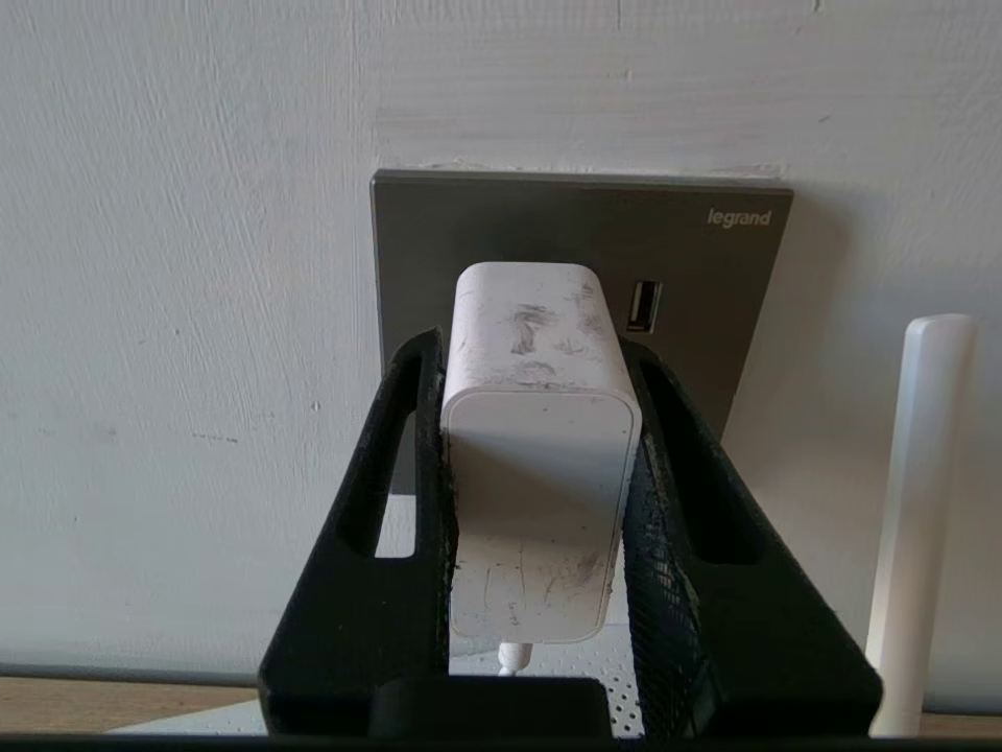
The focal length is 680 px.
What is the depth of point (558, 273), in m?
0.132
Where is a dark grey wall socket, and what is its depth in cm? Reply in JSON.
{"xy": [697, 260], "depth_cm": 14.9}
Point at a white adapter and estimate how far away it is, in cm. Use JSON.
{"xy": [541, 449], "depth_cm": 10.4}
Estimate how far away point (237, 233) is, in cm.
15.9
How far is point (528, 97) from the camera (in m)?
0.139
